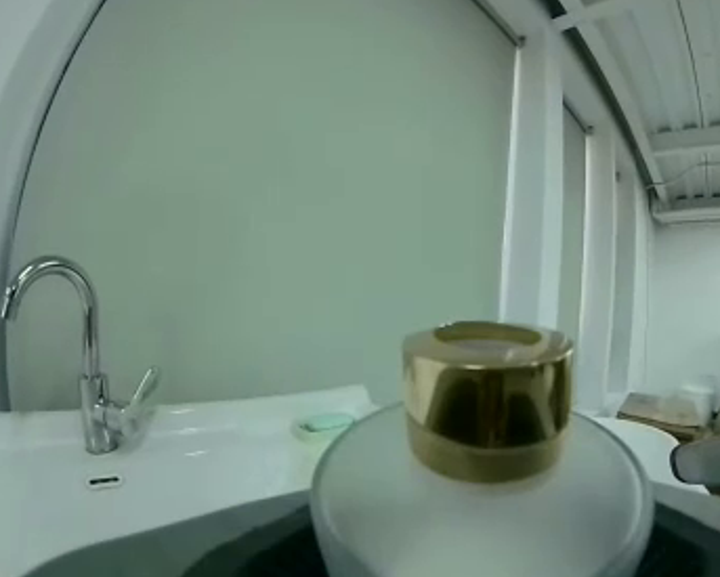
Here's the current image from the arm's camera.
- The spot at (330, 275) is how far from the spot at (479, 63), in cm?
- 123.2cm
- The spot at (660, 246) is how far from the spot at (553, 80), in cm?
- 315.9cm
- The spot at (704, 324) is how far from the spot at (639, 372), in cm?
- 115.2cm
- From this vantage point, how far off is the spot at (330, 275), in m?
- 0.871m
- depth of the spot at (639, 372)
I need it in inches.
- 97.0in
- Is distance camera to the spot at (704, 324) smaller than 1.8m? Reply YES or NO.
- NO
